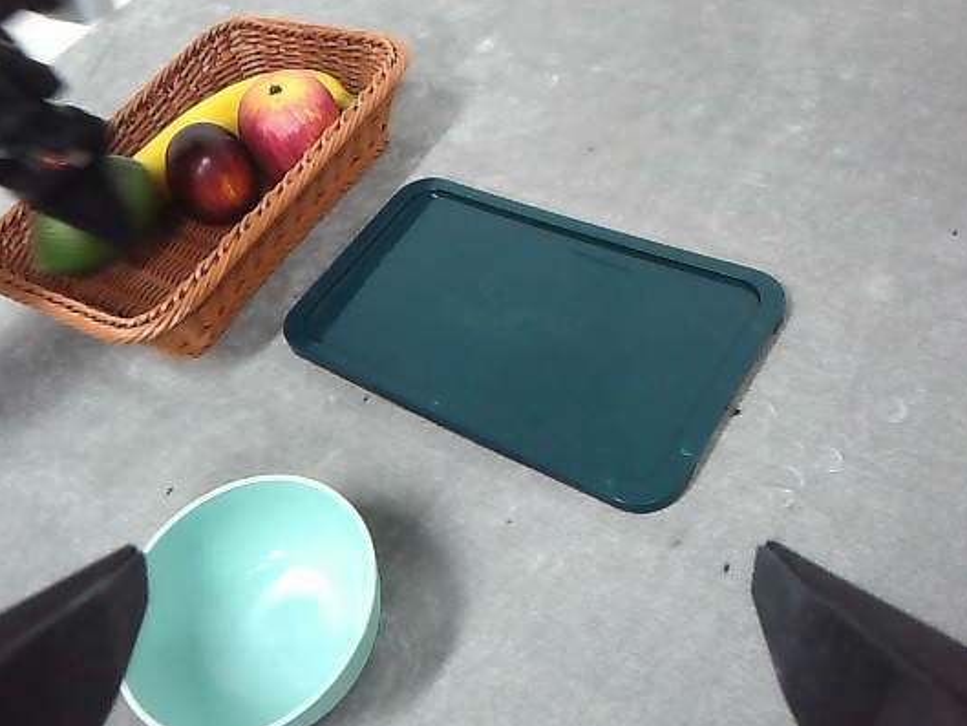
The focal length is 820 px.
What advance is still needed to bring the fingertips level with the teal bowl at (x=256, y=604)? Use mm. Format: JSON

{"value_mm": 233}

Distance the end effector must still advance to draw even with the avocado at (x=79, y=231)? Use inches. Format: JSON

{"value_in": 15.2}

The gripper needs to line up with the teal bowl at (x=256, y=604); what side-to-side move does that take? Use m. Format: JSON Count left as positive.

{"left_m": 0.095}

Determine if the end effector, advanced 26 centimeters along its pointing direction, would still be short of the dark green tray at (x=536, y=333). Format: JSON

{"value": true}

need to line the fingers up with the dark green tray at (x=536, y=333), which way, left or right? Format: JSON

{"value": "right"}

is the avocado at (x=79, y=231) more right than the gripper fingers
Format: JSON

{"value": false}

